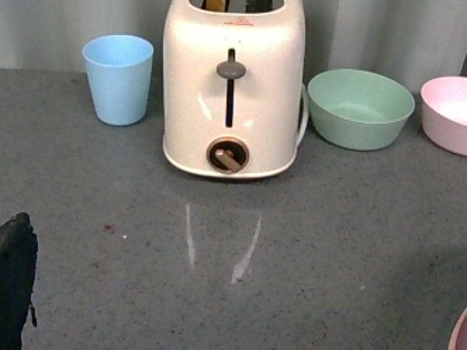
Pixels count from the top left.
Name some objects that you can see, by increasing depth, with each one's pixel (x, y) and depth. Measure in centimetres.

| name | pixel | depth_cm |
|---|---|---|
| light blue cup | [118, 68] | 59.2 |
| green bowl | [352, 108] | 68.2 |

